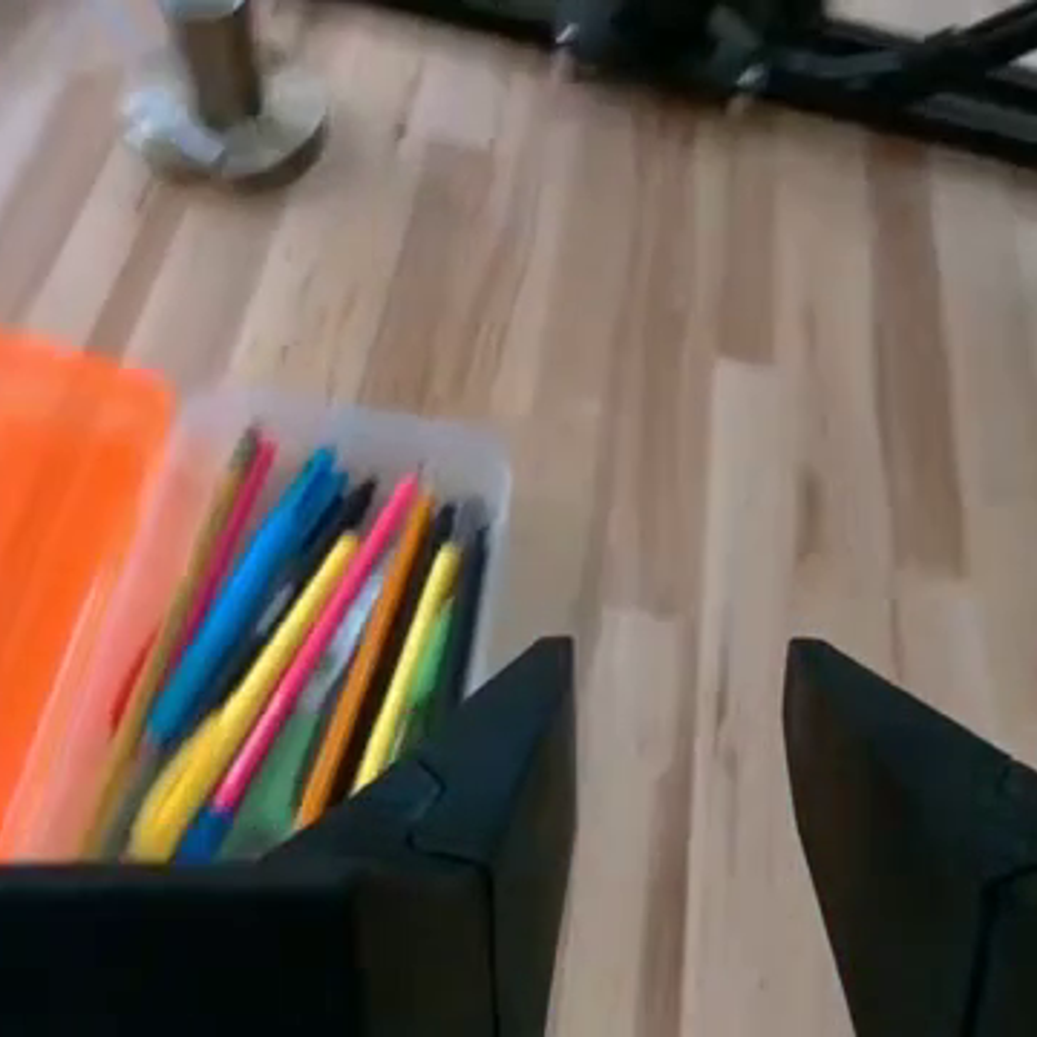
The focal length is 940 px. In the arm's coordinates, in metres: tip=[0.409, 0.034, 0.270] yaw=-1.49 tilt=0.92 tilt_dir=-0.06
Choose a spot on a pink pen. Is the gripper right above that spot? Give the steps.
Pink pen: pixel (234, 787)
Spot straight below the gripper: (513, 968)
Error right in the picture ≈ -0.101 m
Error up in the picture ≈ 0.051 m
Picture right, in the arm's axes = (cos(yaw), sin(yaw)) = (cos(-1.49), sin(-1.49)) = (0.081, -0.997)
Picture up, in the arm's axes = (-sin(yaw), cos(yaw)) = (0.997, 0.081)
Move = error right * picture right + error up * picture up = -0.101 * (0.081, -0.997) + 0.051 * (0.997, 0.081) = (0.043, 0.105) m
Target = tip + move = (0.409, 0.034) + (0.043, 0.105) = (0.452, 0.139) m
Length of the move = sqrt(0.043^2 + 0.105^2) = 0.113 m
Lined up (within 0.02 m)? 0.113 >= 0.02, so no
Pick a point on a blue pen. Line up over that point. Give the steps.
Blue pen: pixel (298, 508)
Spot straight below the gripper: (513, 968)
Error right in the picture ≈ -0.098 m
Error up in the picture ≈ 0.163 m
Picture right, in the arm's axes = (cos(yaw), sin(yaw)) = (cos(-1.49), sin(-1.49)) = (0.081, -0.997)
Picture up, in the arm's axes = (-sin(yaw), cos(yaw)) = (0.997, 0.081)
Move = error right * picture right + error up * picture up = -0.098 * (0.081, -0.997) + 0.163 * (0.997, 0.081) = (0.155, 0.111) m
Target = tip + move = (0.409, 0.034) + (0.155, 0.111) = (0.564, 0.145) m
Length of the move = sqrt(0.155^2 + 0.111^2) = 0.191 m
Lined up already (within 0.02 m)? 0.191 >= 0.02, so no
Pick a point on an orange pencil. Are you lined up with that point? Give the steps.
Orange pencil: pixel (381, 629)
Spot straight below the gripper: (513, 968)
Error right in the picture ≈ -0.060 m
Error up in the picture ≈ 0.117 m
Picture right, in the arm's axes = (cos(yaw), sin(yaw)) = (cos(-1.49), sin(-1.49)) = (0.081, -0.997)
Picture up, in the arm's axes = (-sin(yaw), cos(yaw)) = (0.997, 0.081)
Move = error right * picture right + error up * picture up = -0.060 * (0.081, -0.997) + 0.117 * (0.997, 0.081) = (0.112, 0.069) m
Target = tip + move = (0.409, 0.034) + (0.112, 0.069) = (0.521, 0.103) m
Length of the move = sqrt(0.112^2 + 0.069^2) = 0.132 m
Lined up (within 0.02 m)? 0.132 >= 0.02, so no
